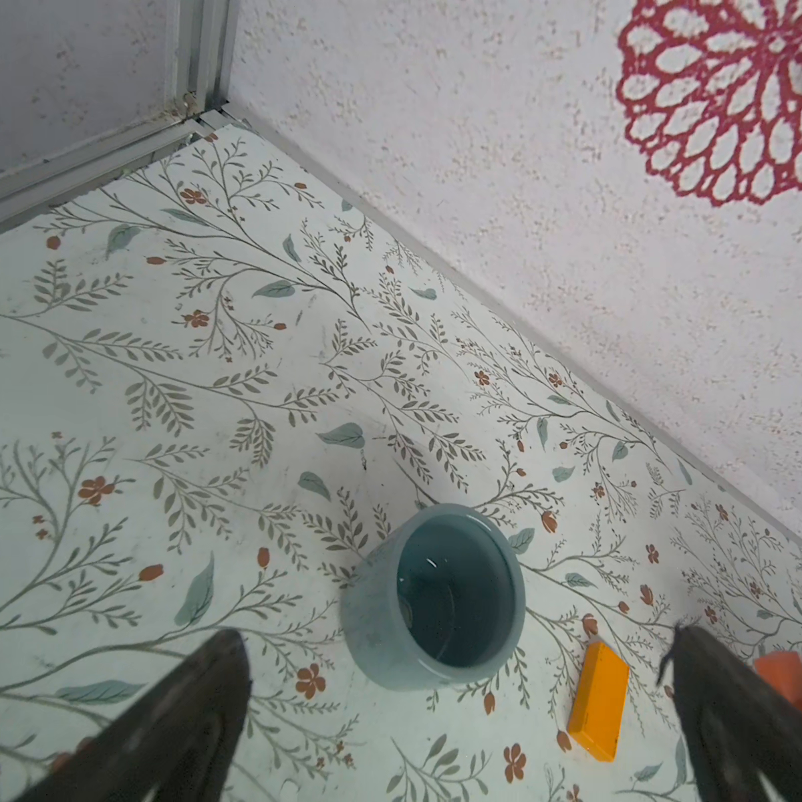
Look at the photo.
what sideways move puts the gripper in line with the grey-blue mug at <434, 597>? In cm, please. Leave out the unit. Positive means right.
-1.7

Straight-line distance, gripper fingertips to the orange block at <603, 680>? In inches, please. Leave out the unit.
10.2

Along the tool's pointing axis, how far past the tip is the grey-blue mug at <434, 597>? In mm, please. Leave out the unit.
134

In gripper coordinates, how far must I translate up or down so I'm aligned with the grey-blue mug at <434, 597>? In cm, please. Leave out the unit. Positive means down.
13.8

